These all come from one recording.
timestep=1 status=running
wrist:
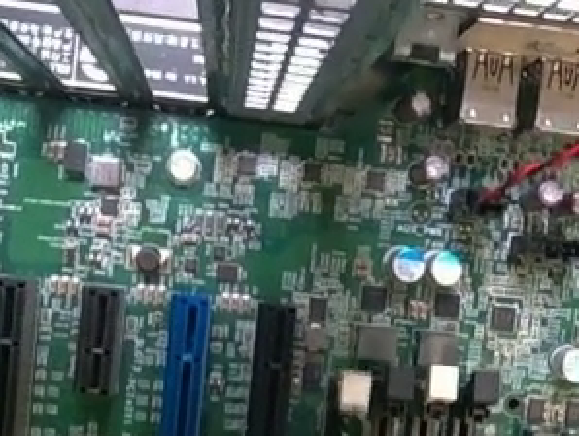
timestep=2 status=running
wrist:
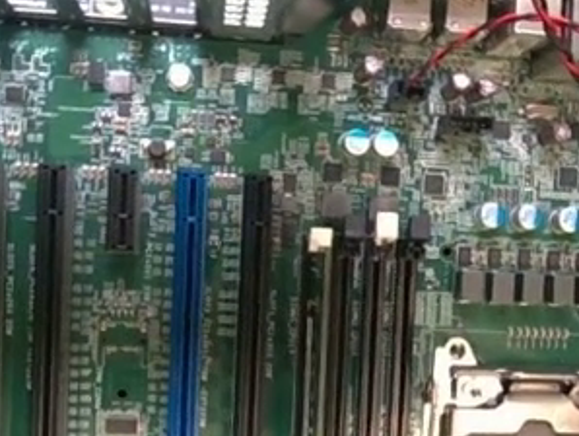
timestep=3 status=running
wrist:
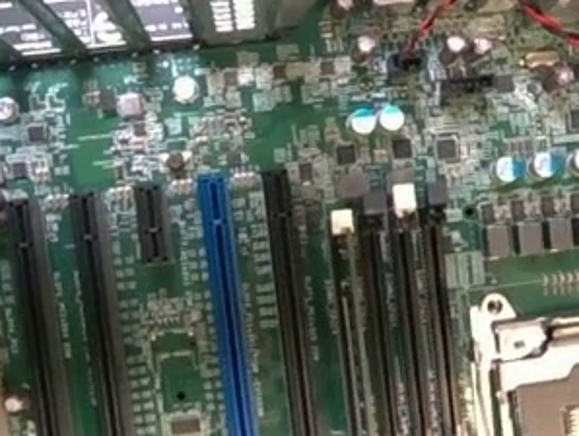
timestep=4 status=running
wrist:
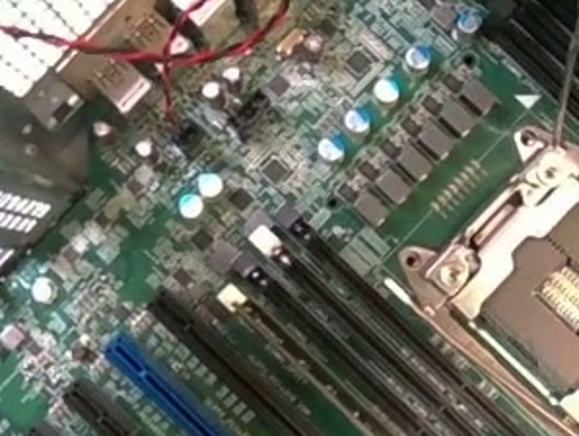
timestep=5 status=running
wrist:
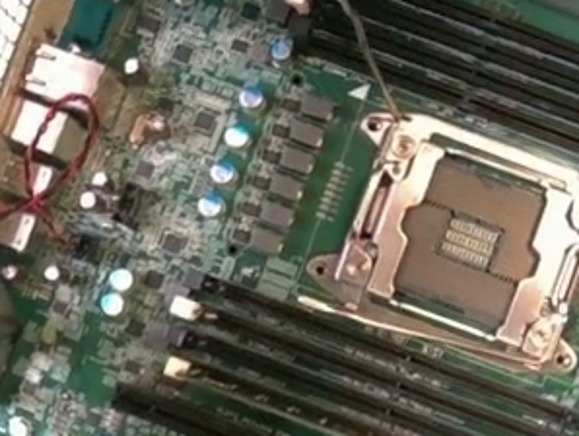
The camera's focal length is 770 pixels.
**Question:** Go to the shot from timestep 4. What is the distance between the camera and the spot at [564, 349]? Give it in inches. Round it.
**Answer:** 10 inches.

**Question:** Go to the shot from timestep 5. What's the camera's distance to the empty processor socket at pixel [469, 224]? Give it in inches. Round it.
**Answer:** 11 inches.

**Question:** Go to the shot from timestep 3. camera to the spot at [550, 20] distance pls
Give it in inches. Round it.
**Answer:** 10 inches.

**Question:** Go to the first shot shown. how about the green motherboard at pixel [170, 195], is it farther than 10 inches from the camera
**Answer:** No.

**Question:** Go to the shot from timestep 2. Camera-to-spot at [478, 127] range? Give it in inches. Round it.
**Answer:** 10 inches.

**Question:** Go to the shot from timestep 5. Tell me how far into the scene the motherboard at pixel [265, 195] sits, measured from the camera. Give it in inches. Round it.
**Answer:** 11 inches.

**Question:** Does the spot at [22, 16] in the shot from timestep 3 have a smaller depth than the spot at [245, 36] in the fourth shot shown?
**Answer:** Yes.

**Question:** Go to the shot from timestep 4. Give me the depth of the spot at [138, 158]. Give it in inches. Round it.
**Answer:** 10 inches.

